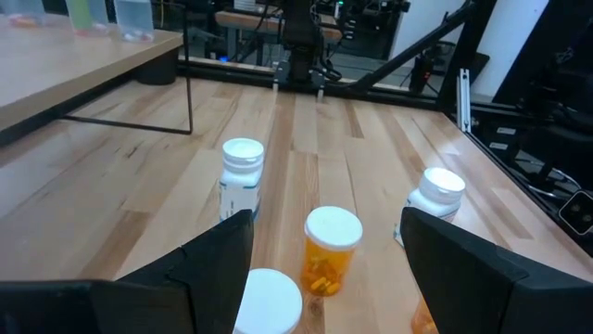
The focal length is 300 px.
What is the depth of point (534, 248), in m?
0.34
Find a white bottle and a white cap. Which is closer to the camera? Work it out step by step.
White bottle: pixel (435, 198), depth ≈ 27.7 cm
White cap: pixel (332, 225), depth ≈ 23.1 cm
Depths: 23.1 < 27.7
Closer: white cap
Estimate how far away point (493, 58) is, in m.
3.23
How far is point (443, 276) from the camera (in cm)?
7.9
